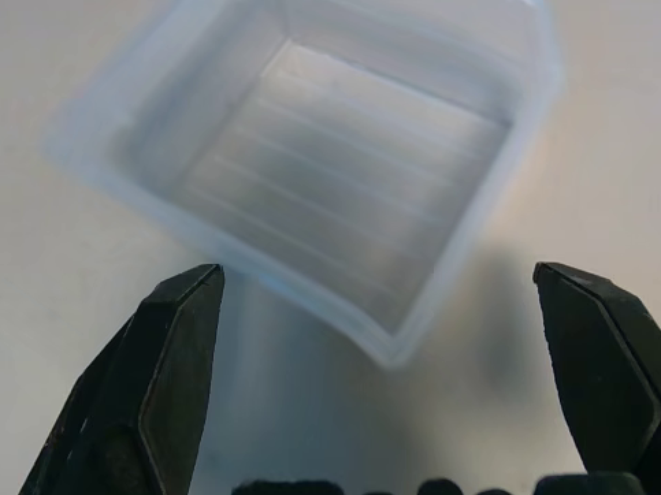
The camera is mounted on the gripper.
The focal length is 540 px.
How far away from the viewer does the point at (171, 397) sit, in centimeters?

9.1 cm

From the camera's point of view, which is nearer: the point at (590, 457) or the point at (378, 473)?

the point at (590, 457)

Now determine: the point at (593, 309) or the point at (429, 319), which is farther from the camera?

the point at (429, 319)

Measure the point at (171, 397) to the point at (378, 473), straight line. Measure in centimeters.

7.5 cm

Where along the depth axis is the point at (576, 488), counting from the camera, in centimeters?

6.1 cm

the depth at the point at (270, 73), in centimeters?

20.6 cm

